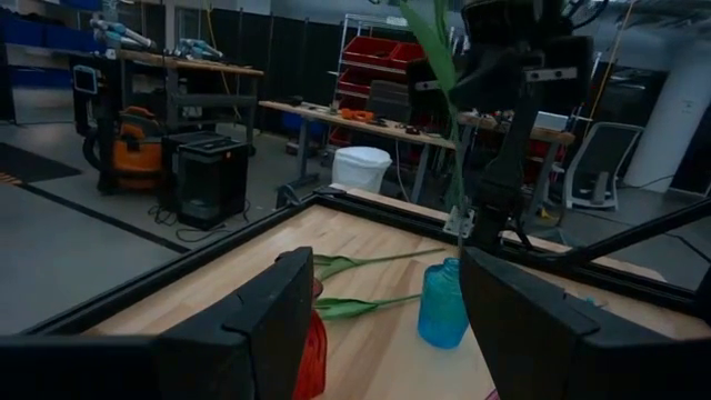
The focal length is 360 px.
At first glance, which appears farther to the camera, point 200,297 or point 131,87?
point 131,87

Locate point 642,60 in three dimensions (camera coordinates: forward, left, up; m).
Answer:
(4.342, -3.475, 1.741)

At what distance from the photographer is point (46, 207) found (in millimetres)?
2270

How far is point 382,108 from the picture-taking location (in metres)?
3.40

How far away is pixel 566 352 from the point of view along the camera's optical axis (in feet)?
0.20

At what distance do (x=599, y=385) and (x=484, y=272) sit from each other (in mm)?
37

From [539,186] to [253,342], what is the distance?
2.82 metres

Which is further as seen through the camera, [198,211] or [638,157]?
[638,157]

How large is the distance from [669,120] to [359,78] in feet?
12.98

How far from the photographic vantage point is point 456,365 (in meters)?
0.40

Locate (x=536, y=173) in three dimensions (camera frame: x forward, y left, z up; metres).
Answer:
(2.832, -1.408, 0.232)

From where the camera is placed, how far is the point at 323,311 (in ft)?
1.45

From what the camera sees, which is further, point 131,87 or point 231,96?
point 231,96

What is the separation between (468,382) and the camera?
37.6cm

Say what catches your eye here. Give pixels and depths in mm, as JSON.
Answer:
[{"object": "white bucket", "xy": [358, 168], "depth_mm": 2369}, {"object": "workbench", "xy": [384, 131], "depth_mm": 2762}, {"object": "office chair", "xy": [596, 167], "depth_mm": 2614}]

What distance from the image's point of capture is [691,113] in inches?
172.58

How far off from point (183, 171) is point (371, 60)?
222.4 centimetres

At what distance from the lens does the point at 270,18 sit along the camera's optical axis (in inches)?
170.41
